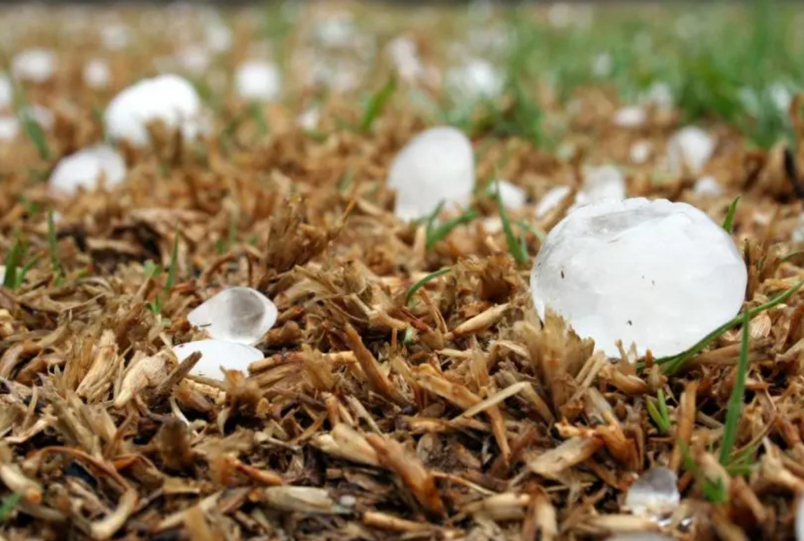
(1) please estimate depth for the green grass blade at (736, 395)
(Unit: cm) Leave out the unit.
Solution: 25.0
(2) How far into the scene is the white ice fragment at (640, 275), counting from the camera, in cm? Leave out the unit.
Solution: 26.8
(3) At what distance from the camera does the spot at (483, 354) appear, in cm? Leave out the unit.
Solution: 28.2
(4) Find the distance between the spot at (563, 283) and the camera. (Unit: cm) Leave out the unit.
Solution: 27.3
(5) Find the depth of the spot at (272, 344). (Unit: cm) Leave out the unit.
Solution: 30.3
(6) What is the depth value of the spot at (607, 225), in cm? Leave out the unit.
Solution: 27.3
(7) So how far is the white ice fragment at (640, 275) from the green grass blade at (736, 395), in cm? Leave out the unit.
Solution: 3.2
